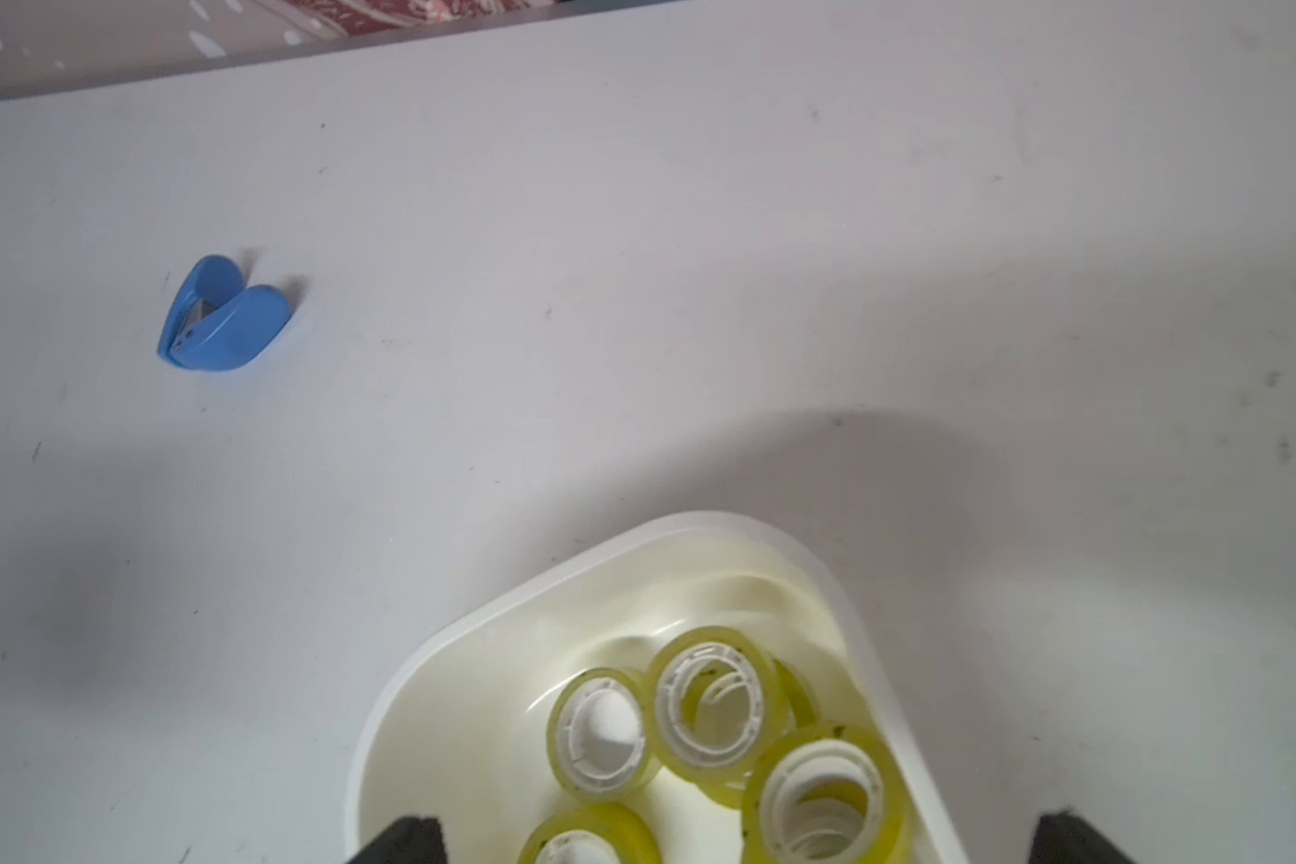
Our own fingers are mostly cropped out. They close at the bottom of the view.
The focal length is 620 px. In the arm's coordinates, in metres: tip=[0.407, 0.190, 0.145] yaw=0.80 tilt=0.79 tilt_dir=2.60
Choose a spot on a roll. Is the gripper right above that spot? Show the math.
Roll: at (824, 804)
Spot straight below the gripper: (806, 776)
Offset right in the picture ≈ 0.006 m
Offset up in the picture ≈ -0.007 m
Picture right, in the arm's axes = (cos(yaw), sin(yaw)) = (cos(0.80), sin(0.80)) = (0.697, 0.717)
Picture up, in the arm's axes = (-sin(yaw), cos(yaw)) = (-0.717, 0.697)
Move = offset right × picture right + offset up × picture up = 0.006 × (0.697, 0.717) + (-0.007) × (-0.717, 0.697) = (0.009, -0.001) m
Target = tip + move = (0.407, 0.190) + (0.009, -0.001) = (0.416, 0.189) m
Distance to move = √(0.009² + (-0.001)²) = 0.009 m
Lined up (within 0.02 m)? 0.009 < 0.02, so yes
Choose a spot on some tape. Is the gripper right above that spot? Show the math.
Tape: at (591, 858)
Spot straight below the gripper: (806, 776)
Offset right in the picture ≈ -0.082 m
Offset up in the picture ≈ -0.031 m
Picture right, in the arm's axes = (cos(yaw), sin(yaw)) = (cos(0.80), sin(0.80)) = (0.697, 0.717)
Picture up, in the arm's axes = (-sin(yaw), cos(yaw)) = (-0.717, 0.697)
Move = offset right × picture right + offset up × picture up = -0.082 × (0.697, 0.717) + (-0.031) × (-0.717, 0.697) = (-0.035, -0.080) m
Target = tip + move = (0.407, 0.190) + (-0.035, -0.080) = (0.372, 0.110) m
Distance to move = √((-0.035)² + (-0.080)²) = 0.087 m
Lined up (within 0.02 m)? 0.087 ≥ 0.02, so no
